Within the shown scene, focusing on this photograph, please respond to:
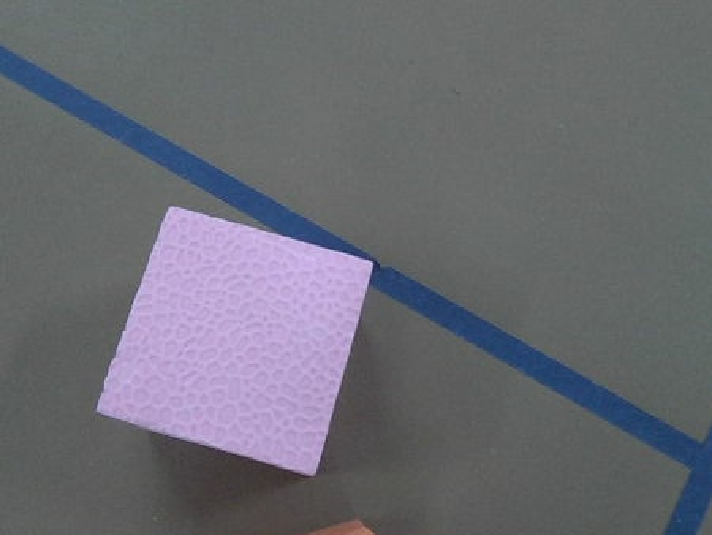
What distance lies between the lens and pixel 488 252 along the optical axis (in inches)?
10.68

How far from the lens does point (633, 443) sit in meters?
0.256

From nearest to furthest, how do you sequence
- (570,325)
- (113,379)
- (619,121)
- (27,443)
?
1. (113,379)
2. (27,443)
3. (570,325)
4. (619,121)

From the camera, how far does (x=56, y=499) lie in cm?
23.9

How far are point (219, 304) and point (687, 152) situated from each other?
19.4 centimetres

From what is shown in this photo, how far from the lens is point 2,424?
0.802 feet

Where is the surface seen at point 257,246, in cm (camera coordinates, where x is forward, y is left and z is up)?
(20.1, 2.7, 0.6)

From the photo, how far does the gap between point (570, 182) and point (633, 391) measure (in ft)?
0.262

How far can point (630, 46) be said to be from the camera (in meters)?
0.297

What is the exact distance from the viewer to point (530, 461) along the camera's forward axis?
25.2 cm

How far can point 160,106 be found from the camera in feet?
0.917

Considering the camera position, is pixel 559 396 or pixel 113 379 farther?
pixel 559 396

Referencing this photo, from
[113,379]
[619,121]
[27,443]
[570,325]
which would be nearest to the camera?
[113,379]

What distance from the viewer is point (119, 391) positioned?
0.612 ft

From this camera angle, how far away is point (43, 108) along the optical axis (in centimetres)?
27.6

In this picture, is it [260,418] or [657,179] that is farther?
[657,179]

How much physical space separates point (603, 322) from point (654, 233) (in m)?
0.040

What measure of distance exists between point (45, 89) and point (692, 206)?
24.8 cm

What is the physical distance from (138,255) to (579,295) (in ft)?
0.526

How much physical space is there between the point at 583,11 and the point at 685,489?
18.6 cm

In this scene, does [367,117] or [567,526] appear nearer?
[567,526]

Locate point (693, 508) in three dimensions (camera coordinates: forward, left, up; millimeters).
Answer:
(251, -115, -82)

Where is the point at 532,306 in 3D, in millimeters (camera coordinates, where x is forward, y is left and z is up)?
(267, -63, -14)
